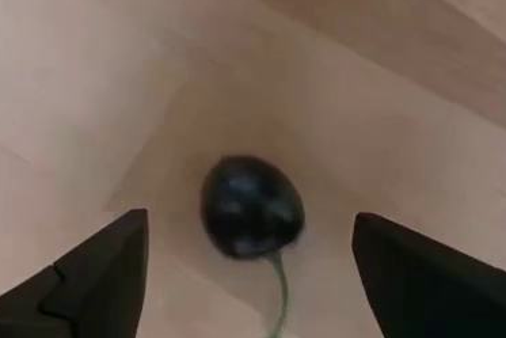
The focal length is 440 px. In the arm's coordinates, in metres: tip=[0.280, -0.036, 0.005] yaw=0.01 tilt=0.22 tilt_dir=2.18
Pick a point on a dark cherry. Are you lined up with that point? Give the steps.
Dark cherry: pixel (251, 209)
Spot straight below the gripper: (247, 223)
Gap right in the image ≈ 0.001 m
Gap up in the image ≈ 0.004 m
Image right, in the arm's axes = (cos(yaw), sin(yaw)) = (cos(0.01), sin(0.01)) = (1.000, 0.010)
Image up, in the arm's axes = (-sin(yaw), cos(yaw)) = (-0.010, 1.000)
Move = gap right × image right + gap up × image up = 0.001 × (1.000, 0.010) + 0.004 × (-0.010, 1.000) = (0.001, 0.004) m
Target = tip + move = (0.280, -0.036) + (0.001, 0.004) = (0.281, -0.032) m
Distance to move = √(0.001² + 0.004²) = 0.004 m
Lined up (within 0.02 m)? 0.004 < 0.02, so yes
